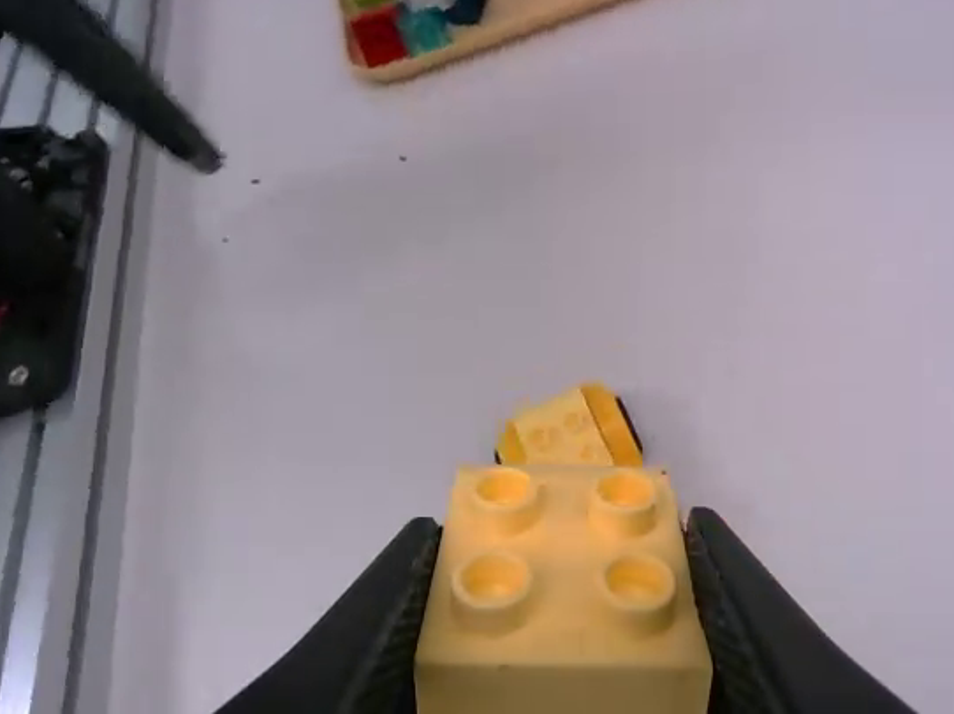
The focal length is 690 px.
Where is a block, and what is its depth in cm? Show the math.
Location: (560, 609)
Opposite edges: (432, 590), (690, 590)
Apparent size = 690 − 432 = 258 px
Real size ≈ 3.1 cm
Depth = focal length × real size / apparent size = 690 × 3.1 / 258 = 8.3 cm
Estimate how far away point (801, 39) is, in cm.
42.5
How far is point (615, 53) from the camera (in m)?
0.45
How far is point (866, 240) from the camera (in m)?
0.34
